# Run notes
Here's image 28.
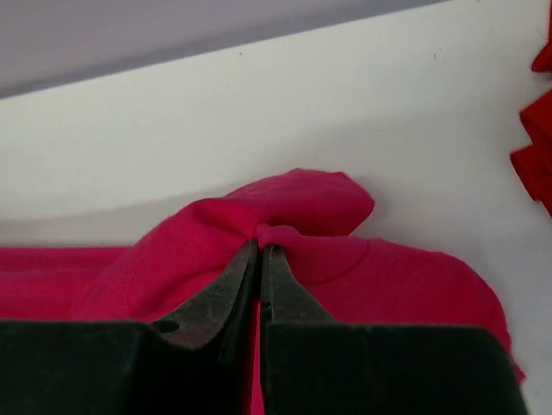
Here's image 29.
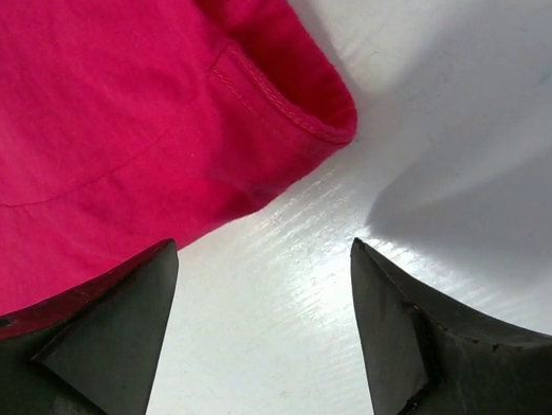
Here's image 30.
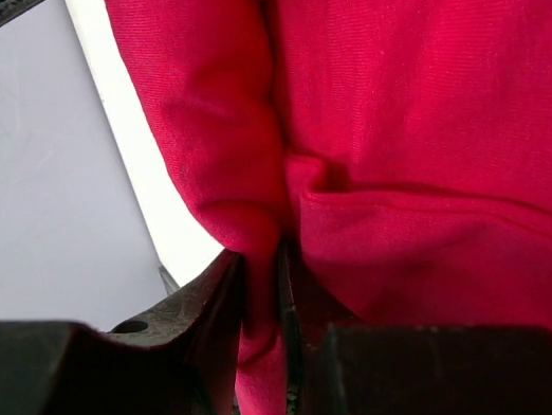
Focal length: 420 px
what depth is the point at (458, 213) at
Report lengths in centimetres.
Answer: The point at (458, 213) has a depth from the camera of 7.6 cm.
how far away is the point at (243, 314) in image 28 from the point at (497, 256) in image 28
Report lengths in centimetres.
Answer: The actual distance between the point at (497, 256) in image 28 and the point at (243, 314) in image 28 is close to 22.7 cm.
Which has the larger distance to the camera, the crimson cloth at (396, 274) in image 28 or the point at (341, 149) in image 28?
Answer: Of the crimson cloth at (396, 274) in image 28 and the point at (341, 149) in image 28, the one with the larger depth is the point at (341, 149) in image 28.
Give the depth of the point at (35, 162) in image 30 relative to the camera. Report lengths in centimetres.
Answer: The point at (35, 162) in image 30 is at a depth of 48.8 cm.
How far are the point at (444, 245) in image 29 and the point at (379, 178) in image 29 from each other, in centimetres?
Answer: The real-world distance between the point at (444, 245) in image 29 and the point at (379, 178) in image 29 is approximately 3.3 cm.
